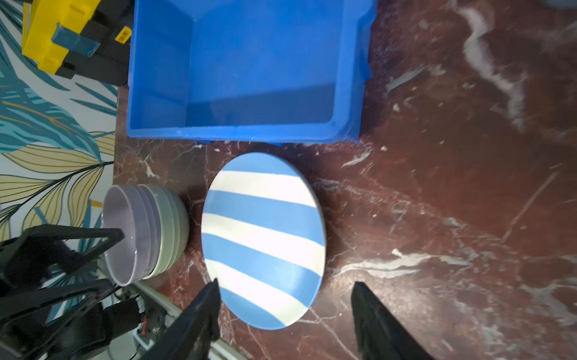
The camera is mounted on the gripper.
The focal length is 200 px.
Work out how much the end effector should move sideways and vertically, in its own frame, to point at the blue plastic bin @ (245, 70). 5.5 centimetres left; 8.3 centimetres up
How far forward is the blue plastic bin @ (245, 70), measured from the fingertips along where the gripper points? 28.8 centimetres
